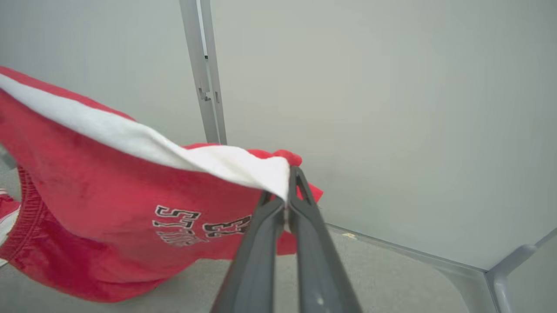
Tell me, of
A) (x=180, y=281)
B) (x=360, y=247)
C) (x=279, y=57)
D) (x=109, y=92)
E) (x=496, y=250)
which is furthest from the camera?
(x=109, y=92)

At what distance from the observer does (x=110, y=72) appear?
71.1 cm

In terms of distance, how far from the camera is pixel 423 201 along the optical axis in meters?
0.60

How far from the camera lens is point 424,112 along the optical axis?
478 mm

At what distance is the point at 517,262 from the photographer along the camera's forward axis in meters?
0.57

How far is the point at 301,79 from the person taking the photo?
52.5cm

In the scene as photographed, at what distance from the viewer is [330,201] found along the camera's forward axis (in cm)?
70.9

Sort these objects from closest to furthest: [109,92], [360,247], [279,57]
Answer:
[360,247] → [279,57] → [109,92]

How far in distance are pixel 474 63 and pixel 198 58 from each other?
0.63 meters

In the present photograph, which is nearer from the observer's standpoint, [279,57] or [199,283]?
[199,283]

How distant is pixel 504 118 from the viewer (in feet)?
1.42

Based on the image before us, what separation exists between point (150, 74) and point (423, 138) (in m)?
0.79

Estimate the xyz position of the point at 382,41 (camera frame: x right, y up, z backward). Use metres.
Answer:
(0.212, 0.232, -0.431)

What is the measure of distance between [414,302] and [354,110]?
39.6 centimetres

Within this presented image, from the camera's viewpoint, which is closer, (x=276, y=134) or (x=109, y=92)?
(x=276, y=134)

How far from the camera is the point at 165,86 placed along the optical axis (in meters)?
0.68

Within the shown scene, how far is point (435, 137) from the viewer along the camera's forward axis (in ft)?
1.63

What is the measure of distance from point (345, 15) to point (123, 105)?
788 millimetres

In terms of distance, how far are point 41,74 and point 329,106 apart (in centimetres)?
113.2

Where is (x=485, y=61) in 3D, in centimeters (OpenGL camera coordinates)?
(39.6, 18.0, -39.2)

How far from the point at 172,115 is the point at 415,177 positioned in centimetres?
76.6

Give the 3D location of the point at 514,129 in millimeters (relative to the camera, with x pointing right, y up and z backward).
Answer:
(503, 56, -435)

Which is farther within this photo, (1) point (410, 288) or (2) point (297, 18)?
(2) point (297, 18)
